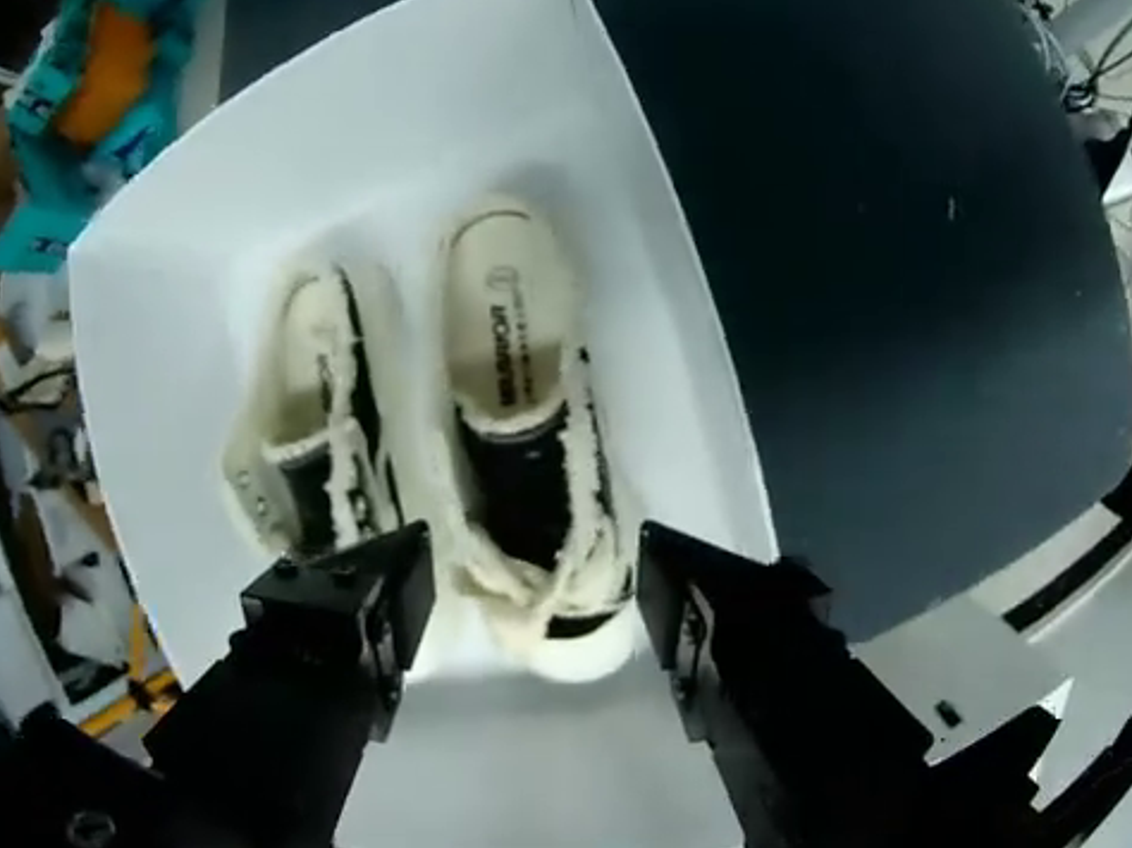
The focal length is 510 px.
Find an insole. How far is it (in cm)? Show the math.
Location: (507, 271)
Edges: (445, 314), (569, 314)
Apparent size = 569 − 445 = 124 px
Real size ≈ 6.3 cm
Distance from the camera = focal length × real size ÷ apparent size = 510 × 6.3 ÷ 124 = 25.9 cm
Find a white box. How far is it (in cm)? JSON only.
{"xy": [485, 84], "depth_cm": 22.3}
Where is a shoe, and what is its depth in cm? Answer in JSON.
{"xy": [545, 552], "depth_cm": 21.5}
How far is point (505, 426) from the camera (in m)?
0.20
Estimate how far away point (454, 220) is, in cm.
25.2
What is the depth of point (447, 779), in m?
0.23
